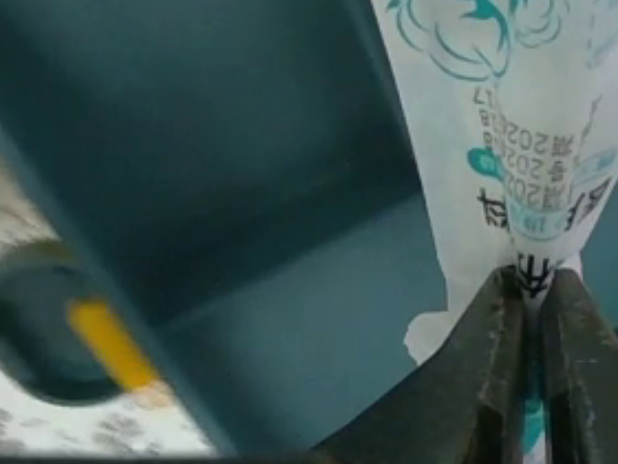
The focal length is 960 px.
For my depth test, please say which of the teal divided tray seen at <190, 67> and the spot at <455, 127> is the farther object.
The teal divided tray seen at <190, 67> is farther.
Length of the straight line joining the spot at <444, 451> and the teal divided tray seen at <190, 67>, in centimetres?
~16.2 centimetres
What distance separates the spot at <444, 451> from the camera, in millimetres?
About 79 millimetres from the camera.
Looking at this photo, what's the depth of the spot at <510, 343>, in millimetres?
I'd estimate 112 millimetres.
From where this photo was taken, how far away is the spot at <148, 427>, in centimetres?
Looks like 42.1 centimetres.
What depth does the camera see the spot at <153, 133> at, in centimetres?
Close to 23.2 centimetres.
